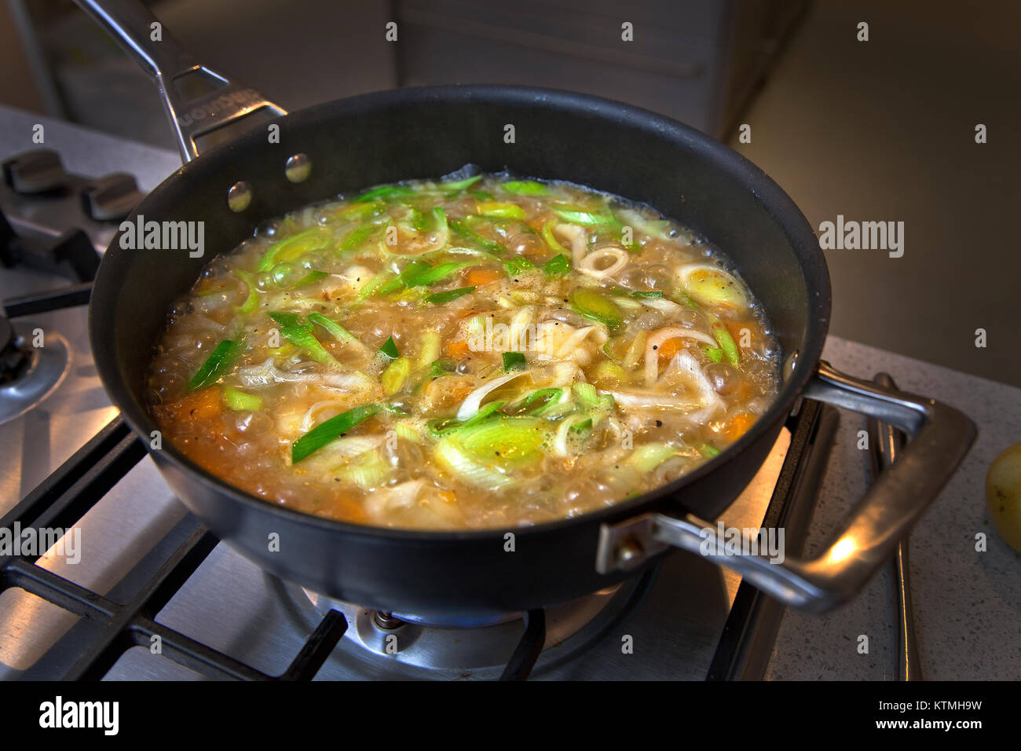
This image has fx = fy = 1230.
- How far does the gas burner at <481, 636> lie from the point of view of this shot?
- 498 millimeters.
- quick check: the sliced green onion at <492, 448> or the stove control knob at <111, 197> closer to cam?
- The sliced green onion.
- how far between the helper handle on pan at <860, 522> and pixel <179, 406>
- 290 millimeters.
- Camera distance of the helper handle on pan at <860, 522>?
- 403 millimeters.
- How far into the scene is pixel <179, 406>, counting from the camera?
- 531 millimeters.
